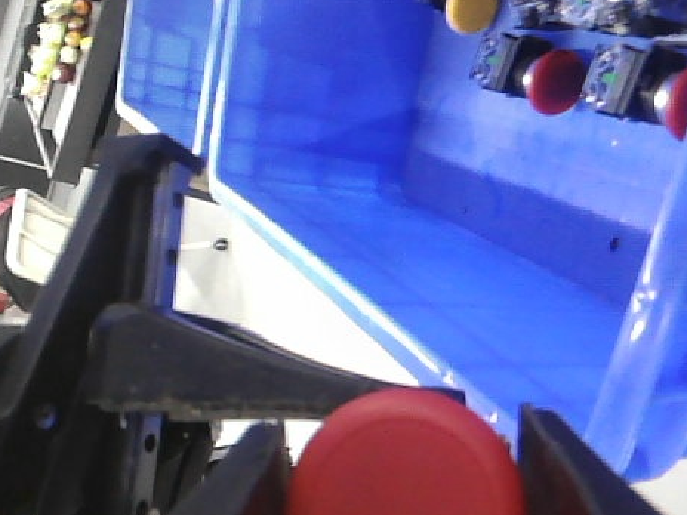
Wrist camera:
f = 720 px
(1) Is the distance from the camera to the surface at (x=393, y=258) smaller than the distance from the camera to the surface at (x=564, y=487)? (Y/N)
Solution: N
(2) At what distance from the camera does the surface at (x=333, y=281) appear in cm? Digits only.
Solution: 35.1
(3) What depth does the camera see the surface at (x=504, y=305) at in cm? Digits only.
Solution: 35.3
(4) Work out how far the surface at (x=363, y=314) is from the camera's viewpoint. Measure in cm. Digits only.
Solution: 32.2
(5) Let me know the depth of the surface at (x=529, y=196). Measure in cm. Digits only.
Solution: 44.9
(6) Find the depth of the surface at (x=323, y=381). Measure in cm. Digits only.
Solution: 14.2
(7) How far is the surface at (x=529, y=196) from the surface at (x=323, y=381) in cm? Digits only.
Solution: 33.5
(8) Tell me how far it is between the surface at (x=363, y=314) and the surface at (x=393, y=258). Measure in cm. Digits only.
Solution: 8.8
